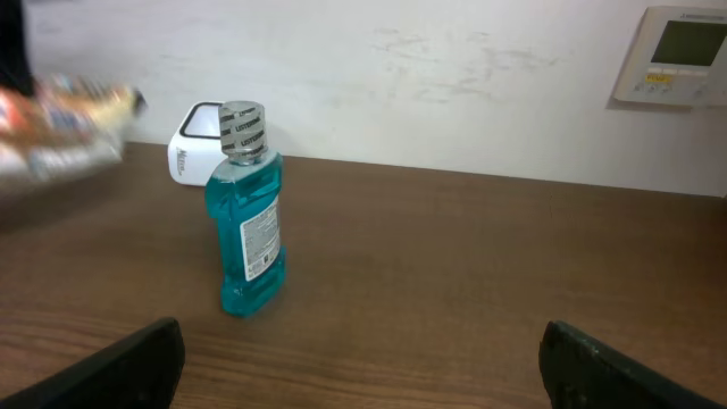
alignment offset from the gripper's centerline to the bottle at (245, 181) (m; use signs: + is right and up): (-0.083, -0.024)
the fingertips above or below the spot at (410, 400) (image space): above
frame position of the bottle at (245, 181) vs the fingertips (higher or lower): higher
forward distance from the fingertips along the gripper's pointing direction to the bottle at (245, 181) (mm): 173
